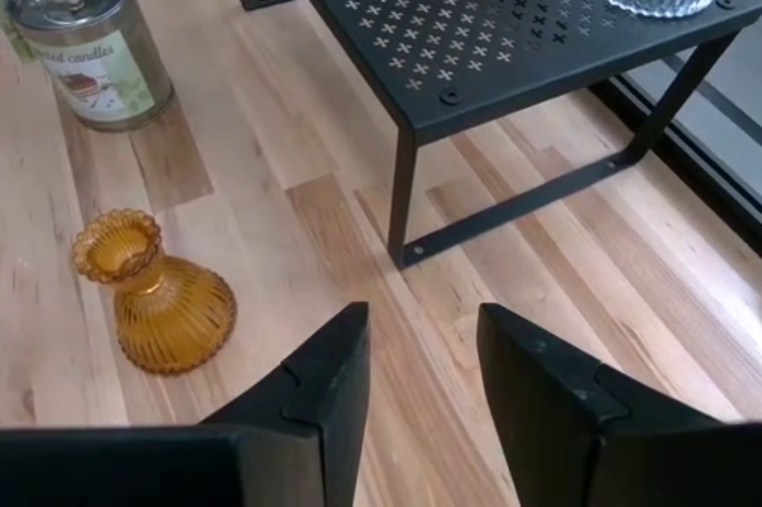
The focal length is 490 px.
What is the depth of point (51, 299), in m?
0.29
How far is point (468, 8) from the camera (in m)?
0.24
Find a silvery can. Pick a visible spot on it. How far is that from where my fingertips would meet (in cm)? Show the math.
Where the fingertips would meet: pixel (433, 322), depth ≈ 10.9 cm
Silvery can: pixel (74, 14), depth ≈ 30.4 cm
Forward = object depth − fingertip depth = 30.4 − 10.9 = 19.5 cm
Right of the fingertips ≈ -20.8 cm
Down from the fingertips ≈ -16.1 cm
Straight-line distance = √(forward² + right² + down²) = √(19.5² + (-20.8)² + (-16.1)²) = 32.7 cm
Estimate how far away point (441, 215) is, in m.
0.34
